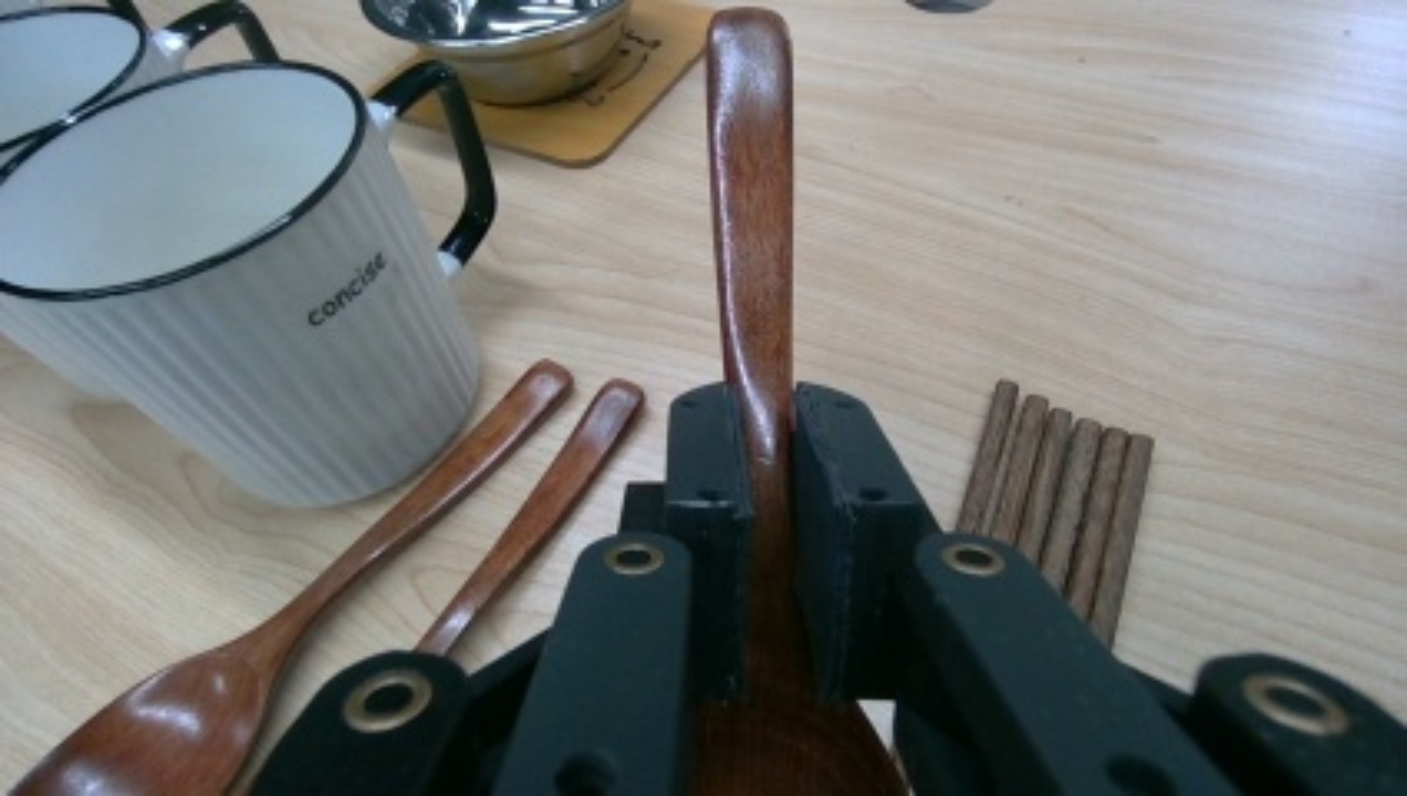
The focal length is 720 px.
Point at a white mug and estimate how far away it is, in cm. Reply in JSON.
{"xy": [220, 263], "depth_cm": 14.3}
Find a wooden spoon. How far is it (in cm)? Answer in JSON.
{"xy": [164, 741], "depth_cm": 16.8}
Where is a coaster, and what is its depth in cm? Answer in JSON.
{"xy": [569, 131], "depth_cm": 32.0}
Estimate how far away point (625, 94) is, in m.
0.334
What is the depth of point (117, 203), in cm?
19.0
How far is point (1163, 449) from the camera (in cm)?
21.1
